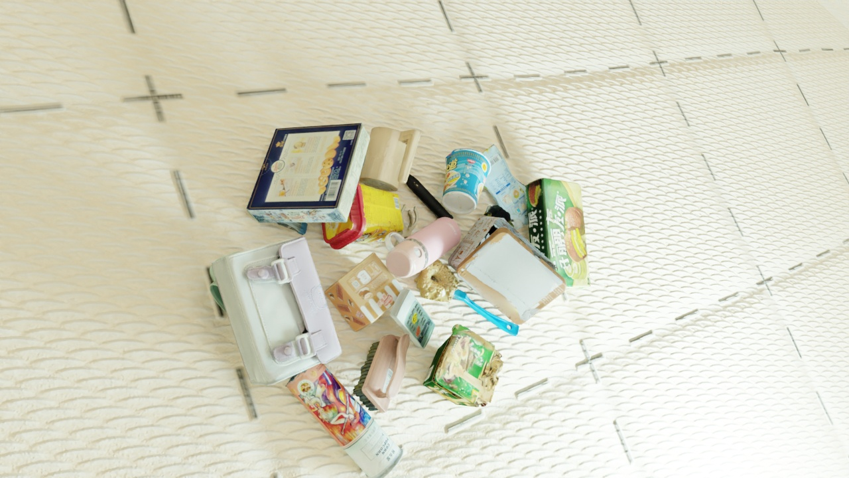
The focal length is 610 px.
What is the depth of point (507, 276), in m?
1.088
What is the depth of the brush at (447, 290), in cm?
120.3
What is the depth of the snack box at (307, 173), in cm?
106.6
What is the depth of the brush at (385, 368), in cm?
103.9
